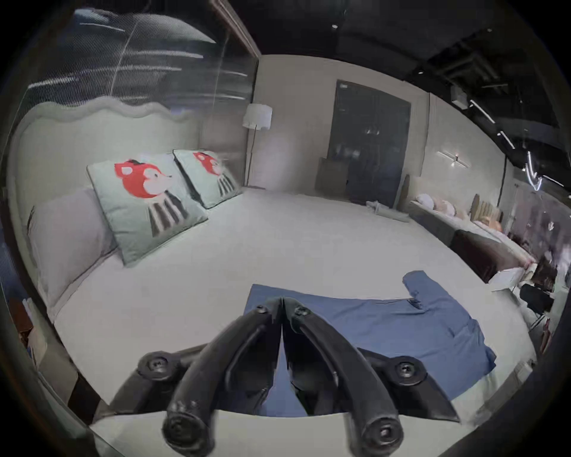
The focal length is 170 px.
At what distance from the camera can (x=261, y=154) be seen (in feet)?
8.833

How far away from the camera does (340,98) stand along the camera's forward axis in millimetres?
2190

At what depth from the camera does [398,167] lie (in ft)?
8.224

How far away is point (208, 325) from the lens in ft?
0.896

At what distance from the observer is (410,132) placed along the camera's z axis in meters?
2.194

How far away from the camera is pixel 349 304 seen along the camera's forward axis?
361 millimetres

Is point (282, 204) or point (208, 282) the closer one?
point (208, 282)

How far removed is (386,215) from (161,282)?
1.313 m

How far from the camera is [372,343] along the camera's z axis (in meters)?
0.261

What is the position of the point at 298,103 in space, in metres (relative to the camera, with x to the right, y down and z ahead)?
(0.208, -2.054, 2.309)

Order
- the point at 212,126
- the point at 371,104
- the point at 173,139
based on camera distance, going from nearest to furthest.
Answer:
the point at 173,139, the point at 212,126, the point at 371,104

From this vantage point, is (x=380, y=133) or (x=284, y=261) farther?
(x=380, y=133)

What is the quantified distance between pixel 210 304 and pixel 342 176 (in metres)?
1.962

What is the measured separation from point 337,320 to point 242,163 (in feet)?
8.721

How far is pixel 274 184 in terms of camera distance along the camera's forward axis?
9.432 feet

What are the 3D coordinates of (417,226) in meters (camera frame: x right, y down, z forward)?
(0.988, -0.012, 1.021)

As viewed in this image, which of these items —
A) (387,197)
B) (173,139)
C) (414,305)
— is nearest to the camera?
(414,305)

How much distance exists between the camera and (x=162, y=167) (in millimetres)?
555

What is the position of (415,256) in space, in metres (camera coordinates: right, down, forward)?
(0.577, 0.128, 0.606)

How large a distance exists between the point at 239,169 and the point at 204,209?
74.01 inches

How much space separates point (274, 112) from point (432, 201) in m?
3.035

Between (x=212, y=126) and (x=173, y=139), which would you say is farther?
(x=212, y=126)

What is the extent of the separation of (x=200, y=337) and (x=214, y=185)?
832 mm
